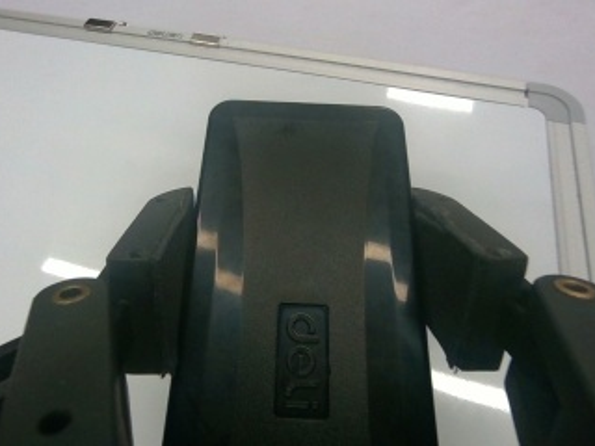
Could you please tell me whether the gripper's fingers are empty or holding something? Holding something
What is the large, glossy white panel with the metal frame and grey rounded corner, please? A whiteboard
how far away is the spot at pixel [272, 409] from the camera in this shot 2.8 inches
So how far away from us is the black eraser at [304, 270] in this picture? 3.3 inches
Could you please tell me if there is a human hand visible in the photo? No, there is no human hand visible.
